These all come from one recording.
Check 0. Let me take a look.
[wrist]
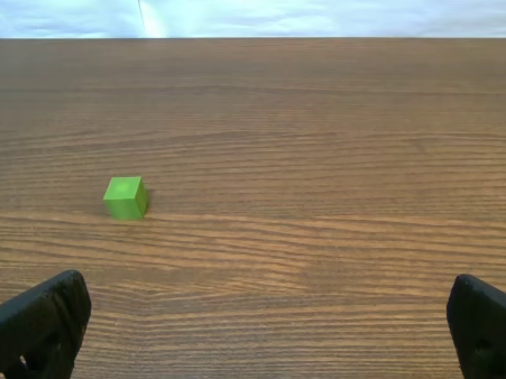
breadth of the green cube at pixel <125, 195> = 0.035 m
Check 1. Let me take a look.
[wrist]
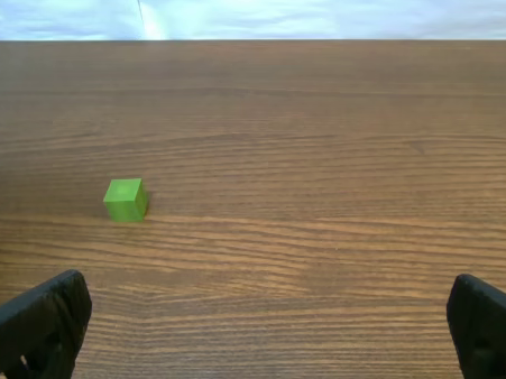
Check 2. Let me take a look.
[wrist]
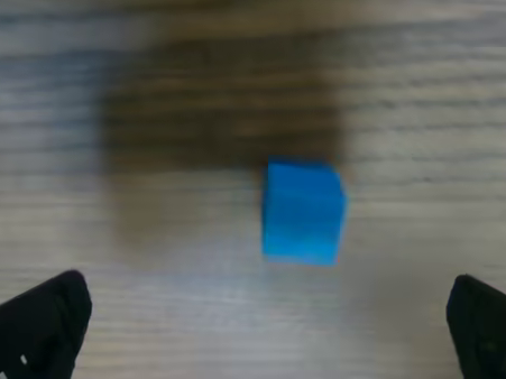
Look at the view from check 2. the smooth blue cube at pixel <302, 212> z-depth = 0.125 m
